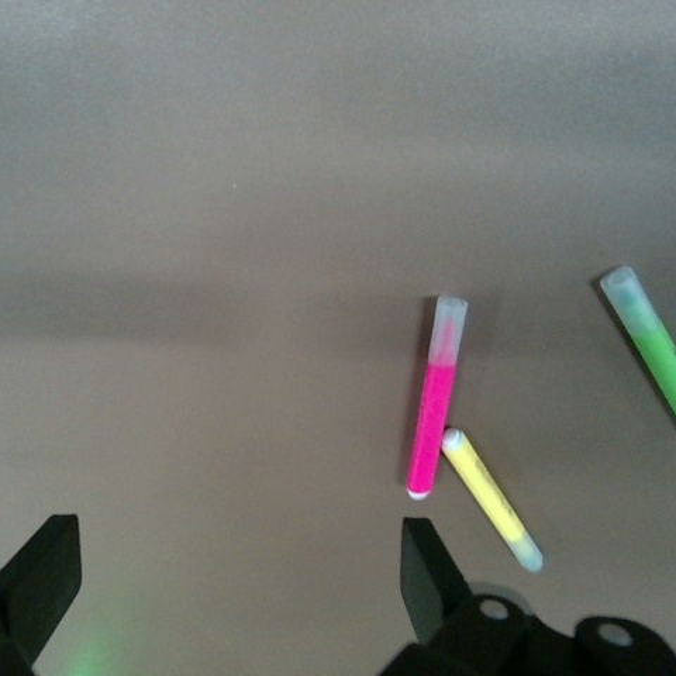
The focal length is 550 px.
Operator: How far left or right should I steer the arm to line up with the pink marker near (433, 403) (centimetres)?
Robot: right 9.8
Operator: Up or down, in the image from the gripper's camera, to point the fingers at the pink marker near (433, 403)?
Robot: up
Operator: how much further forward from the jaw tips to the pink marker near (433, 403)
I need it in centimetres. Digits only.
Robot: 14.0
